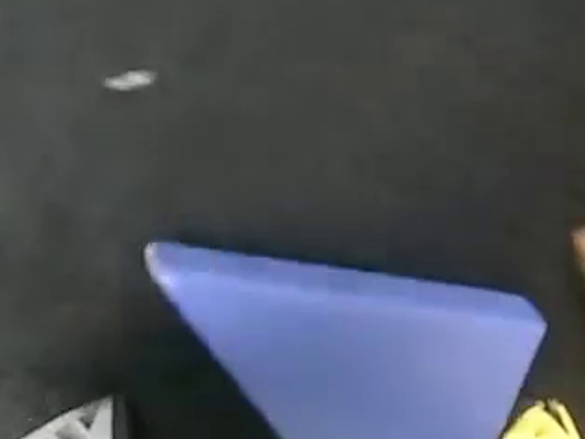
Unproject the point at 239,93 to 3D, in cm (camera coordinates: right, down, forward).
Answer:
(-0.6, -1.4, 9.5)

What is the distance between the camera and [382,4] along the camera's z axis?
94mm

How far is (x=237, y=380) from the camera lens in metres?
0.107

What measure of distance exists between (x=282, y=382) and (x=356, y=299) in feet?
0.048

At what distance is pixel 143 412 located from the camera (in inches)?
4.34

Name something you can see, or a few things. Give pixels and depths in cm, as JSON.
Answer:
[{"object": "purple triangle", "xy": [367, 362], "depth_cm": 10.9}]

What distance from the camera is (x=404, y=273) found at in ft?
0.355

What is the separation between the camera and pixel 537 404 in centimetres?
11.9

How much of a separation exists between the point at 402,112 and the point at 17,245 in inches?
1.86

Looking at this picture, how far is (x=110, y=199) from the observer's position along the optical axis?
0.098 m

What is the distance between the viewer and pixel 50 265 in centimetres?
9.9

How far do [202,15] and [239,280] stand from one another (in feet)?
0.102

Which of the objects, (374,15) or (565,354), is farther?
(565,354)

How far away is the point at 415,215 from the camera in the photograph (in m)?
0.105

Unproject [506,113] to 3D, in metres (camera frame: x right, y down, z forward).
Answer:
(0.024, -0.012, 0.102)
